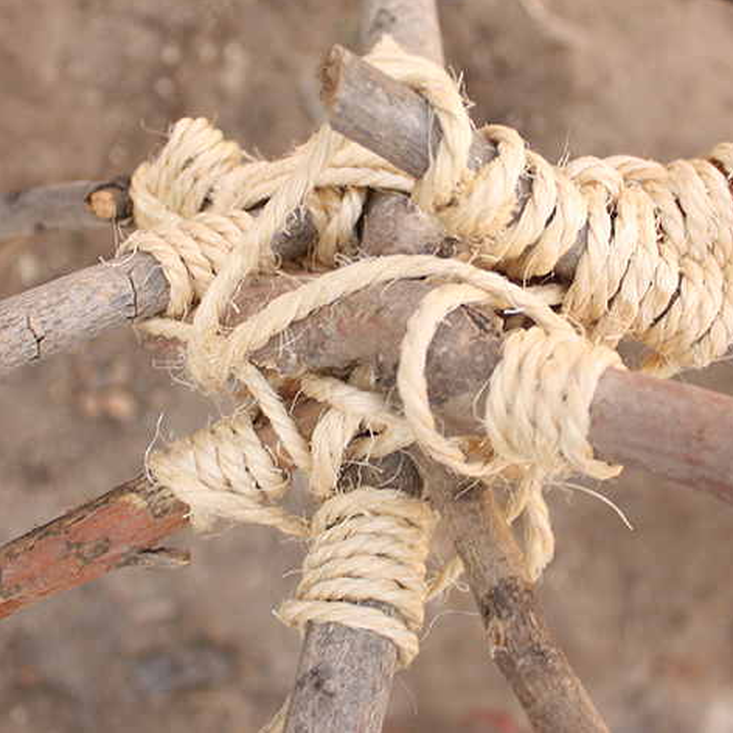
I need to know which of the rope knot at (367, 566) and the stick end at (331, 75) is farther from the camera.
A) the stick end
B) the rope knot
B
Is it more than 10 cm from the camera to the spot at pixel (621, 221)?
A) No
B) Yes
B
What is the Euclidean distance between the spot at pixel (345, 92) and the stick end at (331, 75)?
0.5 cm
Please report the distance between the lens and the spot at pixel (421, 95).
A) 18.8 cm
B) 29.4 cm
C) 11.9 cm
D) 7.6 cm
A
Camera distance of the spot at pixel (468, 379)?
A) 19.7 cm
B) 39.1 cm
A
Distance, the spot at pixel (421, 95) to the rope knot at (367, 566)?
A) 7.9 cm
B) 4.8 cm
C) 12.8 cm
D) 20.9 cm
C
